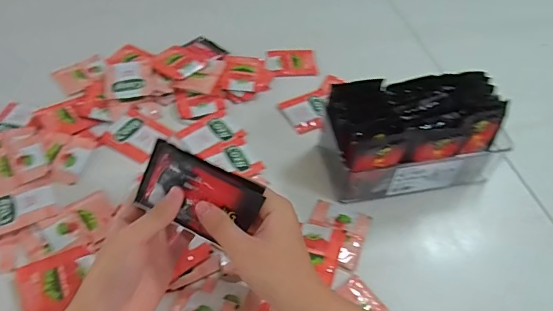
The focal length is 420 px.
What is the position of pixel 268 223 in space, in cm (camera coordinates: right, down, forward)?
(-0.6, 5.6, 34.5)

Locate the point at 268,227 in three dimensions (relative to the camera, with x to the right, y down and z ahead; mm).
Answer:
(-7, 59, 343)

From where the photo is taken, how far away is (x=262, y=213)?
35.7 cm

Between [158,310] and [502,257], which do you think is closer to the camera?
[158,310]

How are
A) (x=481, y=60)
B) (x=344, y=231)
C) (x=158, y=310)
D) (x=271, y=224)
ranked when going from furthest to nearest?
(x=481, y=60)
(x=344, y=231)
(x=158, y=310)
(x=271, y=224)

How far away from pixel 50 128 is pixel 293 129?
1.053 ft

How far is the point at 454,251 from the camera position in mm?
481

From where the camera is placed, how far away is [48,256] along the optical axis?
0.439m

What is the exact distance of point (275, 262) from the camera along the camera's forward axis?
1.053ft

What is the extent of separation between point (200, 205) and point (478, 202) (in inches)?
13.96

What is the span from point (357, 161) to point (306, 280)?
0.167 metres

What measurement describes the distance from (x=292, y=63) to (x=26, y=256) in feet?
1.472

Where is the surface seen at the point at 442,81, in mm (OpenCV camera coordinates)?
(199, -88, 500)

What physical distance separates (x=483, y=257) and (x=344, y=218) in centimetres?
16.0

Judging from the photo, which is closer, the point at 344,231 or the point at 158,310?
the point at 158,310

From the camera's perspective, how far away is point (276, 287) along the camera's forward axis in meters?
0.316

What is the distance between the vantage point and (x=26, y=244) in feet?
1.462

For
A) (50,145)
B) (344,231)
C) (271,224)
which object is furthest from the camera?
(50,145)

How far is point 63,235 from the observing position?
0.452 metres

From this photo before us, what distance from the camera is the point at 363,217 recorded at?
0.492 m

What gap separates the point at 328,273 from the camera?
1.408ft

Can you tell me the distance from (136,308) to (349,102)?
0.980ft

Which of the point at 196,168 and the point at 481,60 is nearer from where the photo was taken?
the point at 196,168
